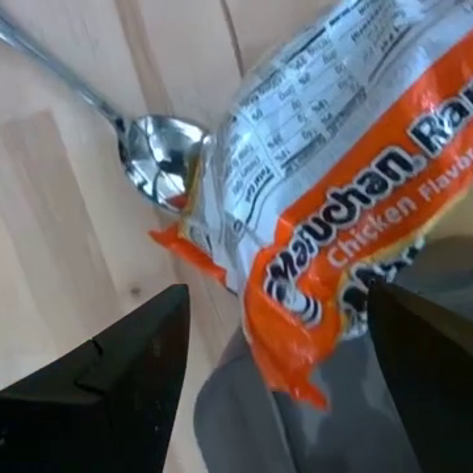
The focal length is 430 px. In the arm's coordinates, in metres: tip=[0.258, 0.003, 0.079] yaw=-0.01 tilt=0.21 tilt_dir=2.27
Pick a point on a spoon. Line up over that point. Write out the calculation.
Spoon: at (151, 150)
Spot straight below the gripper: (289, 300)
Offset right in the image: about -0.064 m
Offset up in the image: about 0.038 m
Image right, in the arm's axes = (cos(yaw), sin(yaw)) = (cos(-0.01), sin(-0.01)) = (1.000, -0.010)
Image up, in the arm's axes = (-sin(yaw), cos(yaw)) = (0.010, 1.000)
Move = offset right * image right + offset up * image up = -0.064 * (1.000, -0.010) + 0.038 * (0.010, 1.000) = (-0.064, 0.039) m
New position = tip + move = (0.258, 0.003) + (-0.064, 0.039) = (0.194, 0.042) m
Length of the move = sqrt((-0.064)^2 + 0.039^2) = 0.075 m
Lined up already (within 0.02 m)? 0.075 >= 0.02, so no
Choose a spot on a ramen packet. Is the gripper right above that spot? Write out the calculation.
Ramen packet: at (394, 171)
Spot straight below the gripper: (289, 300)
Offset right in the image: about 0.025 m
Offset up in the image: about 0.034 m
Image right, in the arm's axes = (cos(yaw), sin(yaw)) = (cos(-0.01), sin(-0.01)) = (1.000, -0.010)
Image up, in the arm's axes = (-sin(yaw), cos(yaw)) = (0.010, 1.000)
Move = offset right * image right + offset up * image up = 0.025 * (1.000, -0.010) + 0.034 * (0.010, 1.000) = (0.025, 0.034) m
New position = tip + move = (0.258, 0.003) + (0.025, 0.034) = (0.283, 0.037) m
Length of the move = sqrt(0.025^2 + 0.034^2) = 0.042 m
Lined up (within 0.02 m)? 0.042 >= 0.02, so no
